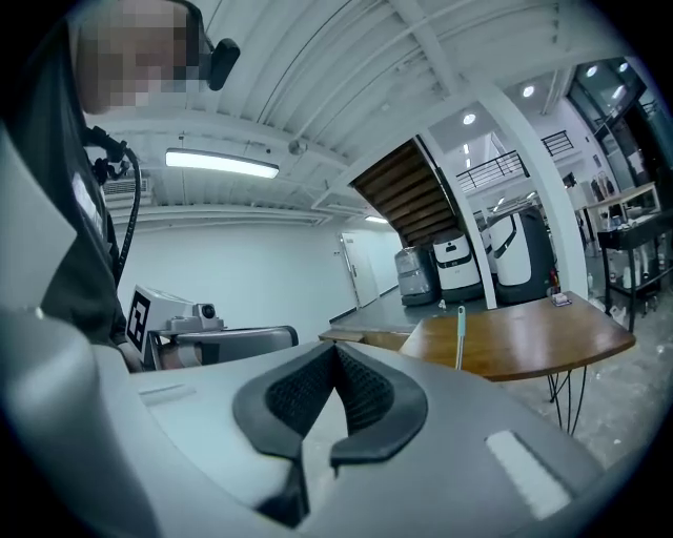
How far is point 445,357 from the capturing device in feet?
1.77

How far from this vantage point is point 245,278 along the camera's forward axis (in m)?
2.31

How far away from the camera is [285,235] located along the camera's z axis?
3.00 m

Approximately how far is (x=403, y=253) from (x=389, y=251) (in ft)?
9.00

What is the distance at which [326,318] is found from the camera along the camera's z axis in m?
3.12

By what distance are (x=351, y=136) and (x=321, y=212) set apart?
5.382 feet

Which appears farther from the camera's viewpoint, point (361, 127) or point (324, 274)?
point (324, 274)

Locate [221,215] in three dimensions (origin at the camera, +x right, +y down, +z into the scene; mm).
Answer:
(-1709, -666, 1989)

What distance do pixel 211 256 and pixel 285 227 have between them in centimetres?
146.3

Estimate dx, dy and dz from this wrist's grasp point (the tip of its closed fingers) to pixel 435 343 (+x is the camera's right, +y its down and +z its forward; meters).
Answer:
(0.506, 0.364, 0.571)

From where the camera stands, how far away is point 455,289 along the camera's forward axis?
2023 millimetres

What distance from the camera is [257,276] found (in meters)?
2.44

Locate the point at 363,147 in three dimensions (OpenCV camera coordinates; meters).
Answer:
(0.355, -1.561, 1.897)

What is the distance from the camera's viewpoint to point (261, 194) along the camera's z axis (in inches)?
94.72

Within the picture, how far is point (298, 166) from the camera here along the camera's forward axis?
2056 millimetres

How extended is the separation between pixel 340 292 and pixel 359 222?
2.31m

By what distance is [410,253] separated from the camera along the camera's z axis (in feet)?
8.72

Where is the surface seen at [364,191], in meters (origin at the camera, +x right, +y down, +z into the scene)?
(0.489, -1.261, 2.727)

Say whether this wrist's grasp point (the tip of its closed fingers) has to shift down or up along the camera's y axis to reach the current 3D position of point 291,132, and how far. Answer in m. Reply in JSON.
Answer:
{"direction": "up", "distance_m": 1.503}

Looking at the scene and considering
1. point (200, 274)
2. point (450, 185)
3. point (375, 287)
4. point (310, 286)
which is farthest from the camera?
point (375, 287)

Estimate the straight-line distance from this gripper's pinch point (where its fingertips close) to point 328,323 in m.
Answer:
3.27

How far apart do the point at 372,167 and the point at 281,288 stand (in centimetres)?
253.5

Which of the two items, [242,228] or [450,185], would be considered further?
[242,228]

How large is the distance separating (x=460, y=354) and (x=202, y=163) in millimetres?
2141

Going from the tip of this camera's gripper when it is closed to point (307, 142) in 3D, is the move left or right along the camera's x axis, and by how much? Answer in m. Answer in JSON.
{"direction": "left", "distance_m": 0.348}

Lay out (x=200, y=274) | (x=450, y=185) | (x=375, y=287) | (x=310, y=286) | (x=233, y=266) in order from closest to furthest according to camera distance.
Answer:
(x=450, y=185)
(x=200, y=274)
(x=233, y=266)
(x=310, y=286)
(x=375, y=287)

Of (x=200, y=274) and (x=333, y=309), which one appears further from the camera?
(x=333, y=309)
